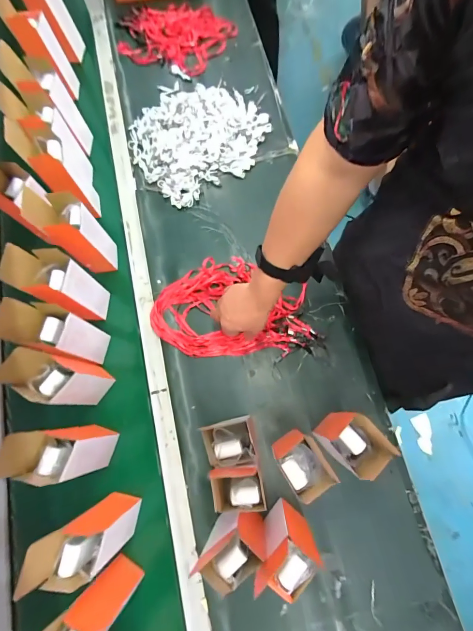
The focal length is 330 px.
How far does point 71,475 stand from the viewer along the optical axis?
0.517 meters

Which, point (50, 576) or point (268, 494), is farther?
point (268, 494)

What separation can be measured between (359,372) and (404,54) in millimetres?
554

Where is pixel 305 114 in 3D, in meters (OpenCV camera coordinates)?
(0.439, -1.278, 2.130)

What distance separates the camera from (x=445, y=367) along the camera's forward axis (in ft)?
2.349

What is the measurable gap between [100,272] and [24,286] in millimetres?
229

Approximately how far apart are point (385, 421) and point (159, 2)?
4.371ft

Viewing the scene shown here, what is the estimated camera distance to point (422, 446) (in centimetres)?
132.8

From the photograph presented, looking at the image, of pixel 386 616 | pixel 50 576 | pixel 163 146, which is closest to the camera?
pixel 50 576

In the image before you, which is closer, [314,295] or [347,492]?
[347,492]

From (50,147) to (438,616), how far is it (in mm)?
1076

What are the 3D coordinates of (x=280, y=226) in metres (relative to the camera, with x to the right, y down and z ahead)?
(0.061, -0.122, 0.460)

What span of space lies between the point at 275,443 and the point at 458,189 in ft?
1.770

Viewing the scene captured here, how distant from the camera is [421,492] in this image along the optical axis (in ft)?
4.298

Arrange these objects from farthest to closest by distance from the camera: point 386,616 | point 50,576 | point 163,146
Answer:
point 163,146 > point 386,616 > point 50,576

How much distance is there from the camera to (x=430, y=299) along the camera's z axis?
345 millimetres

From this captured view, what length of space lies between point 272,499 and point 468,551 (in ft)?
3.733

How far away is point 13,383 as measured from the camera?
50.8cm

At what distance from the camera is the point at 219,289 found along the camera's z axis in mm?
720

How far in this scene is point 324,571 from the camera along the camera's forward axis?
582 millimetres

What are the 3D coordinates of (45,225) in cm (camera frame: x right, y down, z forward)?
(-33.1, -15.5, 57.8)

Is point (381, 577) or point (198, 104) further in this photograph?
point (198, 104)

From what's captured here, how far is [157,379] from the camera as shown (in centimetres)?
69.6
